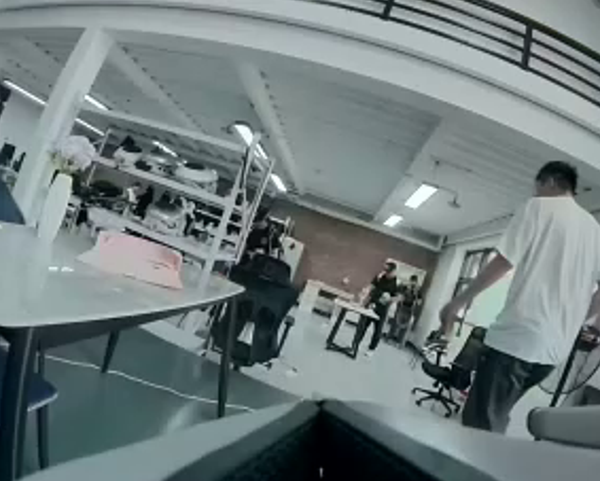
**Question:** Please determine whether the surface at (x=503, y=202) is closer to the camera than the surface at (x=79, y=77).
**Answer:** nope

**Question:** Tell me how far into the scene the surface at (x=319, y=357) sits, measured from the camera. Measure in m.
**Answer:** around 4.12 m

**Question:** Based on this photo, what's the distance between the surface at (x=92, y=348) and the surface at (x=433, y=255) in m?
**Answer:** around 5.11 m

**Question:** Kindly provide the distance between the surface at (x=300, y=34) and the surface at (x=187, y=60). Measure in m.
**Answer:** around 1.81 m

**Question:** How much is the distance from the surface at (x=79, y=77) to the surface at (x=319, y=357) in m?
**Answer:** around 4.25 m

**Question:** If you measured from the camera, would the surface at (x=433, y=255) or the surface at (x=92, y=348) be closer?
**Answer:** the surface at (x=92, y=348)

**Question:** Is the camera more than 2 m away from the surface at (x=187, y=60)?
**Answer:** yep

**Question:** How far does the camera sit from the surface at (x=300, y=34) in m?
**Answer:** around 2.28 m

